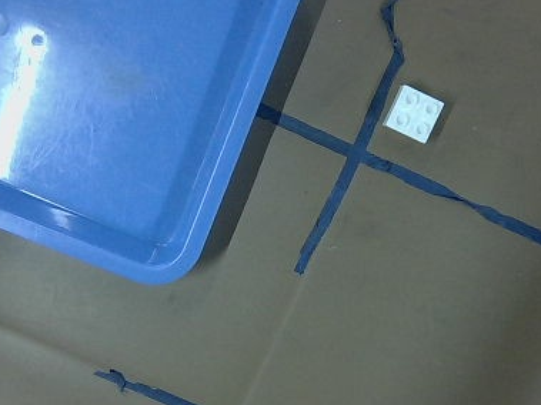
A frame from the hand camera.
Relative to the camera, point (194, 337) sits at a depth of 52 cm.
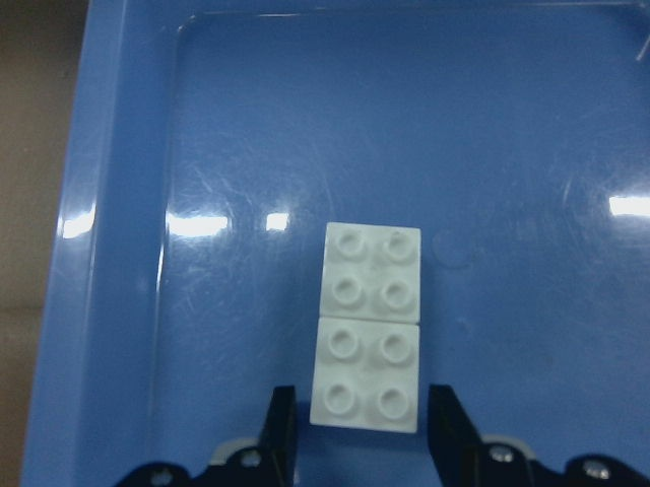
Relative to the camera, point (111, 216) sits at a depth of 16 cm.
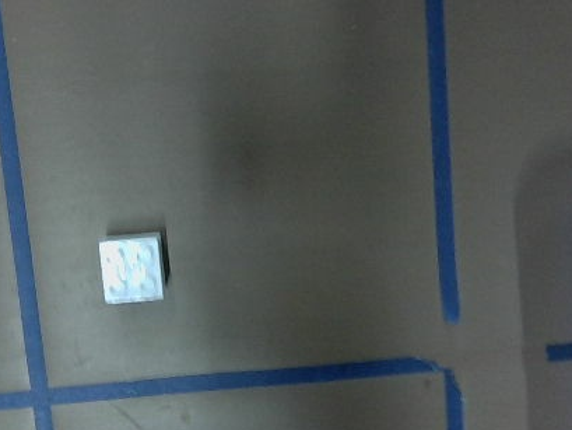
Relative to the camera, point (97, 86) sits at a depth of 34 cm.
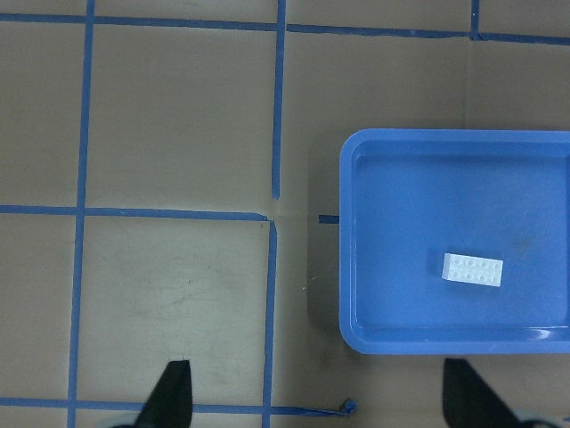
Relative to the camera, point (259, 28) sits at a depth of 53 cm.
